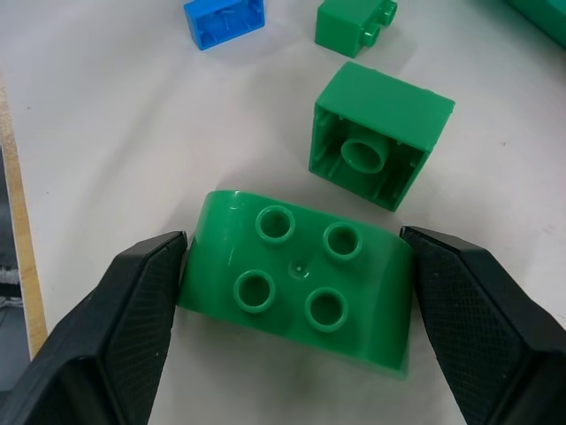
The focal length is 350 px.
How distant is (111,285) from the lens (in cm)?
6.6

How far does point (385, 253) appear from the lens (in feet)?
0.274

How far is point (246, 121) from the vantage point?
126 millimetres

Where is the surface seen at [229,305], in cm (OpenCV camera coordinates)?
(-1.1, 2.2, 8.2)

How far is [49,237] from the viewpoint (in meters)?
0.109

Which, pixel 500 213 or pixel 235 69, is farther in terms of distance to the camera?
pixel 235 69

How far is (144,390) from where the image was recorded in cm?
6.8

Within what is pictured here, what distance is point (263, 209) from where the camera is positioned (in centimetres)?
8.6

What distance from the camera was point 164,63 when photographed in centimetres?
14.2

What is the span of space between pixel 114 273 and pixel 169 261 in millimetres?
15

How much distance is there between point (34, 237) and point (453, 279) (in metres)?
0.121

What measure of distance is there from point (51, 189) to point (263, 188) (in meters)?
0.072

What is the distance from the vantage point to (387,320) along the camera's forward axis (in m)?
0.080

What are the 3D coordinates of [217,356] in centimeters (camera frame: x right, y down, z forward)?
(-1.6, 3.8, 9.1)

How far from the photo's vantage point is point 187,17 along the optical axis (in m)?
0.140

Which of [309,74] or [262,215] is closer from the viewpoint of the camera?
[262,215]

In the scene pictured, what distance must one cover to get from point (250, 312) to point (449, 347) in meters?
0.044

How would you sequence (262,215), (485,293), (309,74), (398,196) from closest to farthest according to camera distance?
1. (485,293)
2. (262,215)
3. (398,196)
4. (309,74)

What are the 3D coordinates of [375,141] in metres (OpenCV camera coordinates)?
(0.027, -0.019, 0.097)

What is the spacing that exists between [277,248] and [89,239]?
0.063 meters

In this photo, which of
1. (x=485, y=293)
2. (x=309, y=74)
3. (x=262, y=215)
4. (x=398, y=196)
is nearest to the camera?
(x=485, y=293)

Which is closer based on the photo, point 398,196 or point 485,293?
point 485,293

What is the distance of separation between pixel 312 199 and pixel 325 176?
0.040ft
